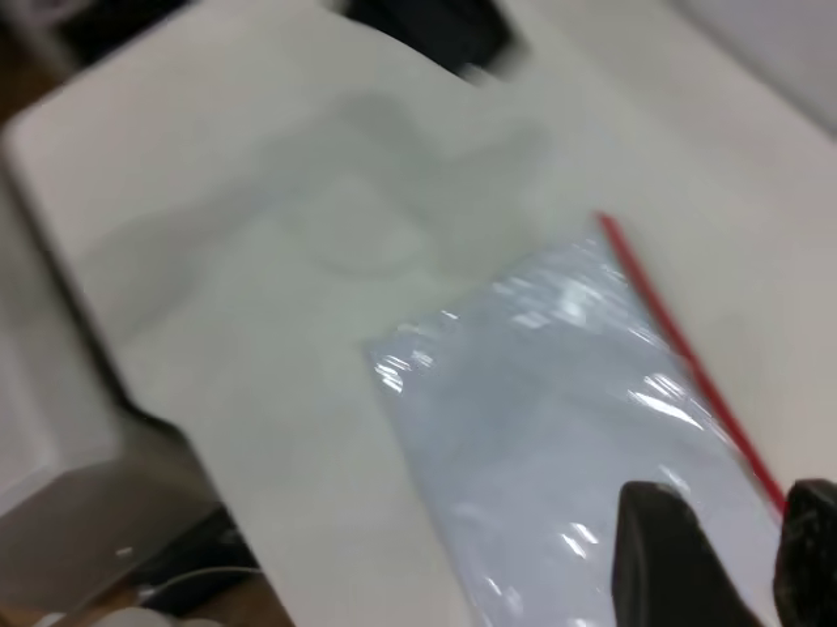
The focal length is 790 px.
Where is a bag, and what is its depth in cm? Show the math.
Pixel: (564, 392)
Edge pixels: (443, 541), (704, 402)
Size in the image = √((704 − 443)² + (541 − 402)²) = 296 px
Actual size ≈ 22.3 cm
Depth = focal length × actual size ÷ size in the image = 790 × 22.3 ÷ 296 = 59.5 cm
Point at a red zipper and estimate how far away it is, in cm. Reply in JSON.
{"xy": [680, 345], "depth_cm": 62.4}
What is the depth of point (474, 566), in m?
0.589
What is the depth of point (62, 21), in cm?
126.8
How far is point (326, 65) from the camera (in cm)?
81.9
